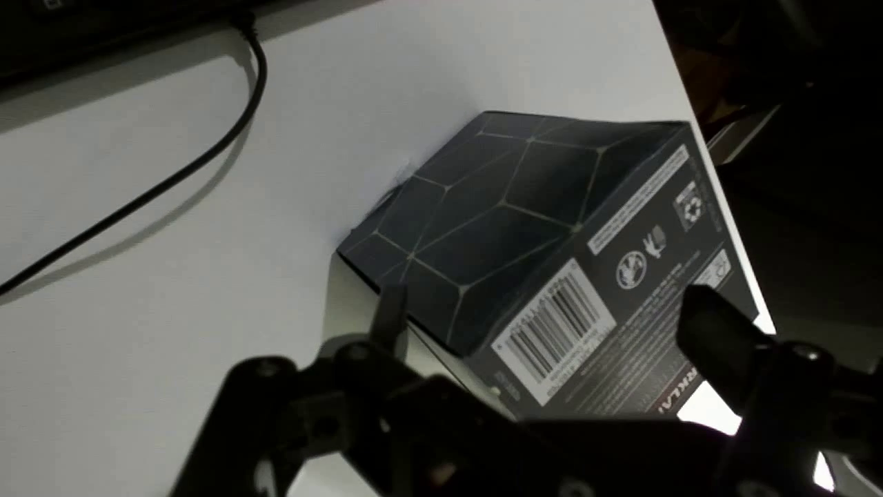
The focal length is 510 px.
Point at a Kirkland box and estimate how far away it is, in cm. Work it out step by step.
Location: (547, 235)
Opposite edges: (469, 371), (689, 126)
Size in pixels = sqrt((689 - 469)^2 + (371 - 126)^2) = 329 px
Physical size: about 11.3 cm
Depth = focal length * physical size / size in pixels = 510 * 11.3 / 329 = 17.5 cm
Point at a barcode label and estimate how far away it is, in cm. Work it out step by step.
Location: (562, 325)
Opposite edges: (515, 376), (595, 291)
Size in pixels = sqrt((595 - 515)^2 + (376 - 291)^2) = 117 px
Physical size: about 4.0 cm
Depth = focal length * physical size / size in pixels = 510 * 4.0 / 117 = 17.4 cm
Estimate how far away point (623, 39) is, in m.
0.313
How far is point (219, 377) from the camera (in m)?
0.252
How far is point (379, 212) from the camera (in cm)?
25.9
